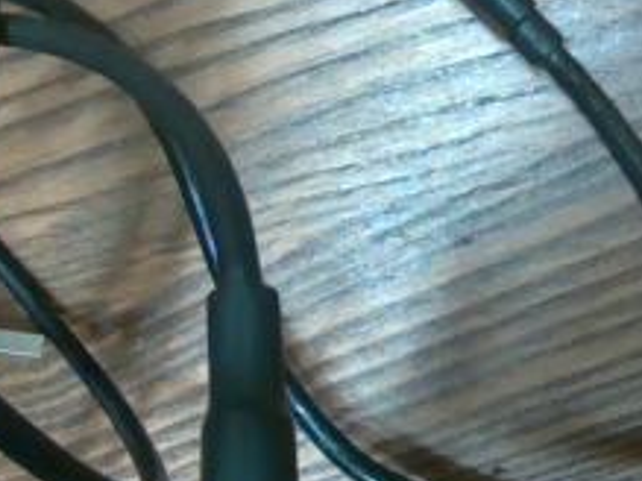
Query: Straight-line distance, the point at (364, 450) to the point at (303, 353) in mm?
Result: 21 millimetres
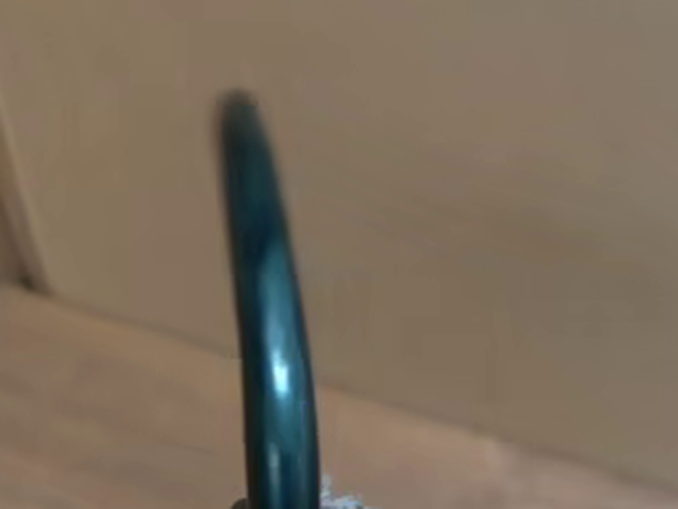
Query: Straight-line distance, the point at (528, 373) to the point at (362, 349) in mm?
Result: 135 millimetres
